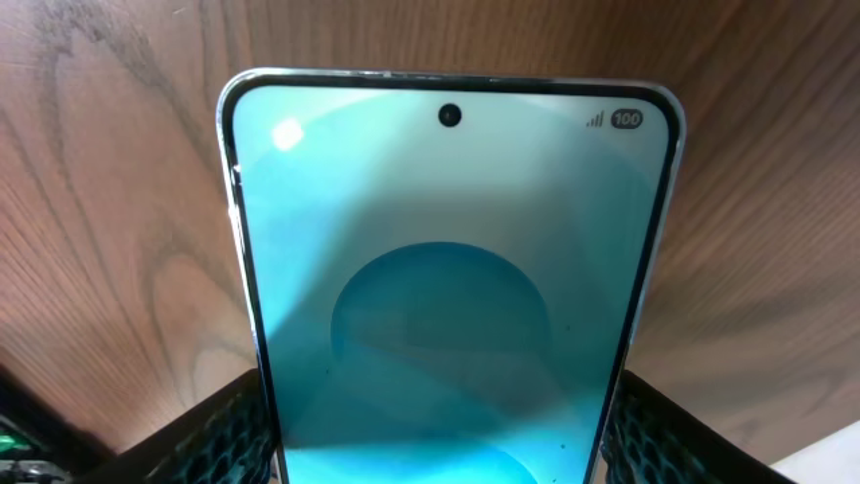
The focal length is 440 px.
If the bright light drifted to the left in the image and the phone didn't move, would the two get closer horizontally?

no

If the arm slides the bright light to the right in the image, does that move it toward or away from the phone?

toward

